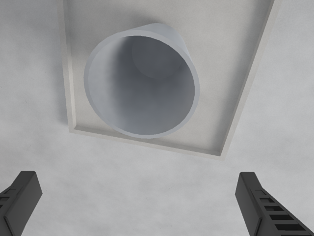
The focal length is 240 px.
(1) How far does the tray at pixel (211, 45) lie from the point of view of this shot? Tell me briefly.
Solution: Estimated at 207 mm.
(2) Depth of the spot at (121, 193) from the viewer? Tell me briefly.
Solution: Close to 330 mm.
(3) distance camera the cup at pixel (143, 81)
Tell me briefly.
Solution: Close to 217 mm.
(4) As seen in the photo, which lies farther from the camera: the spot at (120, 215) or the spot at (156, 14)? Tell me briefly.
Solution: I'd go with the spot at (120, 215).
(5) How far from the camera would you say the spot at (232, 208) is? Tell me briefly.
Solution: Estimated at 314 mm.
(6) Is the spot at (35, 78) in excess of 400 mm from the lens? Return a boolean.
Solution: false
